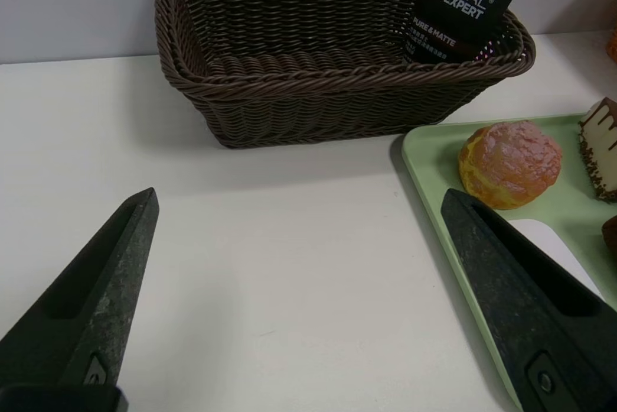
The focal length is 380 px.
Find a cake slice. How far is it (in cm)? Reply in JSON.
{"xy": [614, 127], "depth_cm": 32.9}
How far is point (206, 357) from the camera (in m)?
0.25
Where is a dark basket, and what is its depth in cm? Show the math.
Pixel: (294, 87)
Edge pixels: (164, 73), (521, 73)
Apparent span = 521 - 164 = 357 px
Actual span ≈ 26.7 cm
Depth = focal length · actual span / apparent span = 380 · 26.7 / 357 = 28.4 cm
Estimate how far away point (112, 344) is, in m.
0.08
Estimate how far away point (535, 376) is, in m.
0.08
